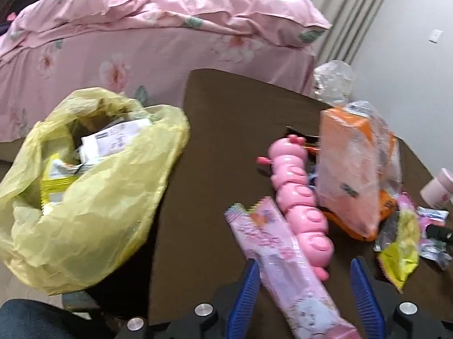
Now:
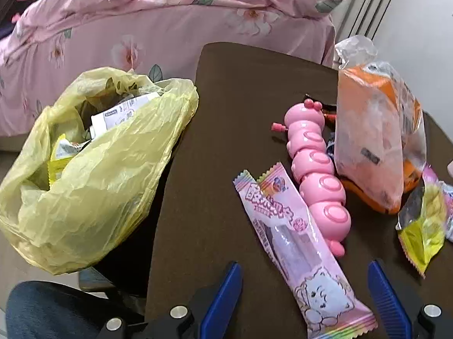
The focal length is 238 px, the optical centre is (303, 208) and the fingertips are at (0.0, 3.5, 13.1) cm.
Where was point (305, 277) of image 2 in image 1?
[294, 299]
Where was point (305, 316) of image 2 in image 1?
[295, 334]
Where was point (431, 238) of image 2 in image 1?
[407, 258]
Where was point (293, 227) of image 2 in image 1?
[283, 256]
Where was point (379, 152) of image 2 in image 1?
[357, 186]
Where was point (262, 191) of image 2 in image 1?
[253, 223]
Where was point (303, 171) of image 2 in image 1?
[288, 204]
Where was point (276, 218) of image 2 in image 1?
[267, 247]
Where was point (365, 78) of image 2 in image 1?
[346, 118]
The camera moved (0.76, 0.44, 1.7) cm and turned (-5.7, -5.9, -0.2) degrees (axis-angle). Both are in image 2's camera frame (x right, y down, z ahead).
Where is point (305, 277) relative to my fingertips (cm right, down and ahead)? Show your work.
Match in image 1: (294, 299)
Lens distortion: small
Corrected for the turn = (294, 299) rotated by (5.7, 5.9, 0.2) degrees = (318, 273)
Disparity in x = 318 − 305 = 13 px
Pixels from centre = 318 − 303 = 15 px
Depth = (focal length × move right − pixels from centre × move ahead) ÷ disparity = (238 × 0.76 − 15 × 1.7) ÷ 13 = (180.88 − 25.5) ÷ 13 = 155.38 ÷ 13 = 12.0 cm
Right of the camera = (x − centre x) × depth ÷ focal length = (305 − 303) × 12.0 ÷ 238 = 0.1 cm
Down from the camera = (y − centre y) × depth ÷ focal length = (277 − 208) × 12.0 ÷ 238 = 3.5 cm
Offset = (right, down, depth) − fingertips = (0.1, 3.5, 12.0) − (0.0, 3.5, 13.1) = (0.1, 0.0, -1.1) cm
Would closing now pinch that exact spot? yes
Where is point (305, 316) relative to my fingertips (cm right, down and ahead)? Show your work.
Match in image 1: (295, 334)
Lens distortion: large, but it mostly cancels out here
Corrected for the turn = (295, 334) rotated by (5.7, 5.9, 0.2) degrees = (319, 305)
Disparity in x = 319 − 305 = 14 px
Pixels from centre = 319 − 303 = 16 px
Depth = (focal length × move right − pixels from centre × move ahead) ÷ disparity = (238 × 0.76 − 16 × 1.7) ÷ 14 = (180.88 − 27.2) ÷ 14 = 153.68 ÷ 14 = 11.0 cm
Right of the camera ≈ 0.1 cm
Down from the camera ≈ 5.4 cm
Offset = (right, down, depth) − fingertips = (0.1, 5.4, 11.0) − (0.0, 3.5, 13.1) = (0.1, 1.9, -2.1) cm
Would closing now pinch that exact spot? maybe
